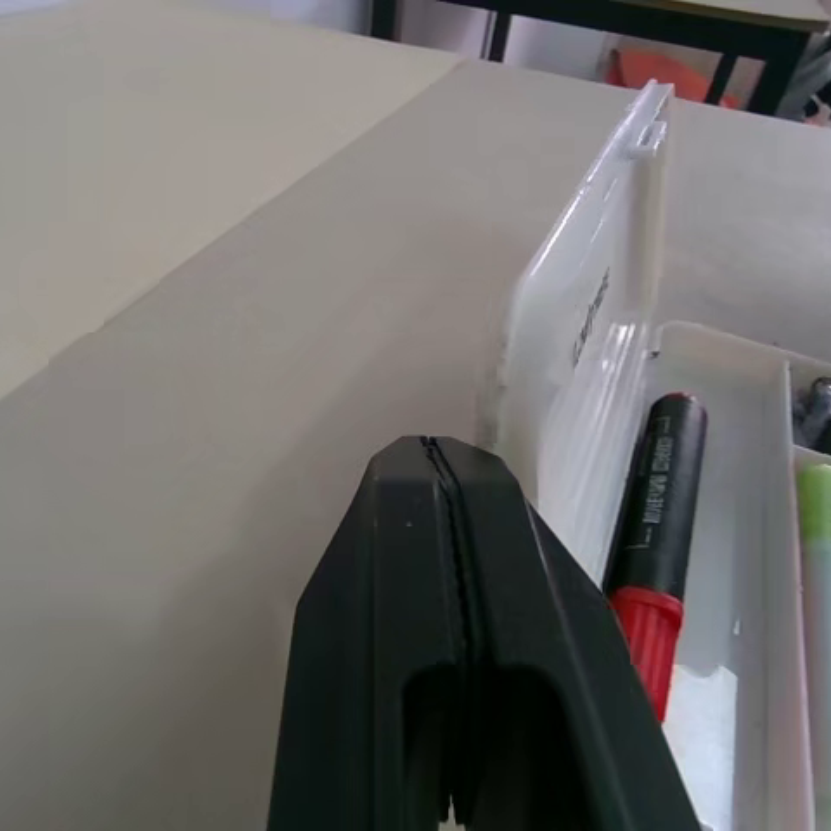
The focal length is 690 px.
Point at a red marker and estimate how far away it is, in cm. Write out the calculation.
Location: (644, 587)
Edge pixels: (613, 549), (687, 558)
Span in pixels = √((687 - 613)² + (558 - 549)²) = 75 px
Real span ≈ 1.9 cm
Distance = focal length × real span / span in pixels = 690 × 1.9 / 75 = 17.5 cm
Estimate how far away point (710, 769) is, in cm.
14.6
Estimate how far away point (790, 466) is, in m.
0.221
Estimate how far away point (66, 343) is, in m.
0.267
